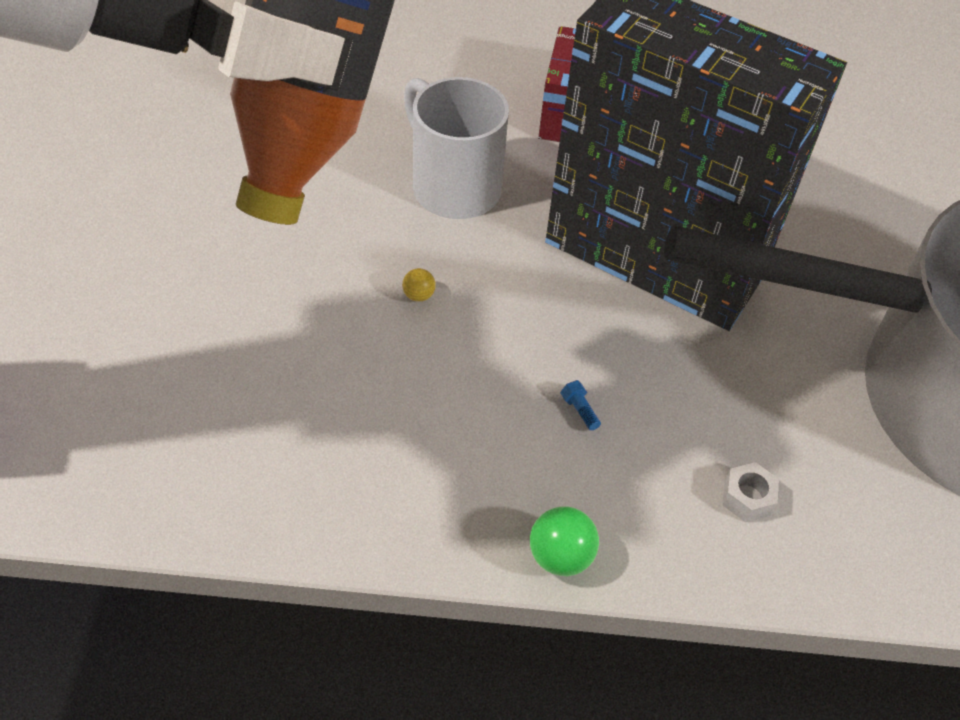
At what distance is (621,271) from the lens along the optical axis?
0.819m

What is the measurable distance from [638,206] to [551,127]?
175mm

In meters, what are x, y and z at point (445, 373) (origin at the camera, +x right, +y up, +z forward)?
(-0.025, -0.010, 0.764)

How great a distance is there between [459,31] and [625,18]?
0.350 m

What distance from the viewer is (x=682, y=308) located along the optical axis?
810 millimetres

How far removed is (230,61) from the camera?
1.351ft

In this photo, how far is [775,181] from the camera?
68.3 centimetres

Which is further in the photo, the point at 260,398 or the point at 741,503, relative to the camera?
the point at 260,398

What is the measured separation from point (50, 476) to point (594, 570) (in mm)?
357

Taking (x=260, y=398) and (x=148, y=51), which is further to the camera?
(x=148, y=51)

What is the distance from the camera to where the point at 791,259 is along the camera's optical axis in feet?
2.191

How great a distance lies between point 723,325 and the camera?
0.798 metres

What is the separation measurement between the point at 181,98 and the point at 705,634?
61.8 cm

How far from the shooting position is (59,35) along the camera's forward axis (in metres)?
0.407

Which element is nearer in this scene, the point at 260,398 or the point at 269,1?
the point at 269,1

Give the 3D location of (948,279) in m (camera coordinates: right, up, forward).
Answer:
(0.353, 0.061, 0.809)

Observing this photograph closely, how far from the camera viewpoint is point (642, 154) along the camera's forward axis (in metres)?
0.728

